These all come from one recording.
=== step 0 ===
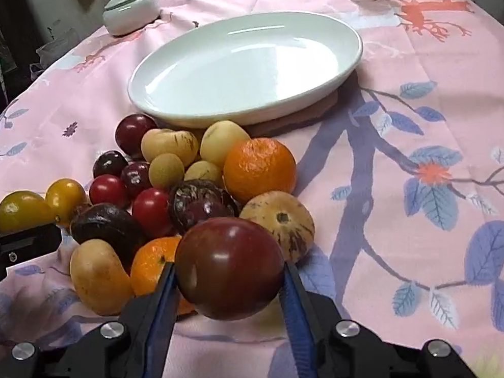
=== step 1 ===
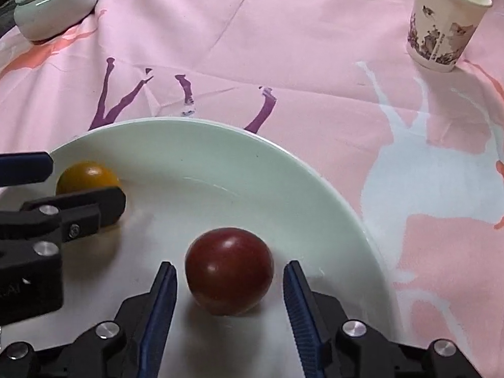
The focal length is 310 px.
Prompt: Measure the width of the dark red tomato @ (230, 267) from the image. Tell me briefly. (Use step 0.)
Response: For the dark red tomato @ (230, 267), the width is 0.039 m.

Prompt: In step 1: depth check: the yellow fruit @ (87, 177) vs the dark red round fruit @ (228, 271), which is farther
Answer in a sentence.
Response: Looking at the yellow fruit @ (87, 177) and the dark red round fruit @ (228, 271), the one further back is the yellow fruit.

